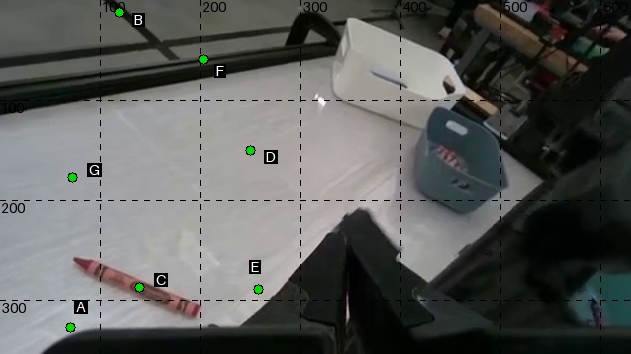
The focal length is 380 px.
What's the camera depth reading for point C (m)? Maybe 0.263 m.
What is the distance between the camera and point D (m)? Estimated at 0.428 m.
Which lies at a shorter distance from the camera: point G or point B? It looks like point G is nearer.
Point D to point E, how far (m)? 0.175 m or so.
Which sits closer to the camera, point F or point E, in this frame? Point E, by the look of it.
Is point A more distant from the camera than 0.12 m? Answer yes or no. yes
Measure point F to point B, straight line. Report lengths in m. roughly 1.874 m
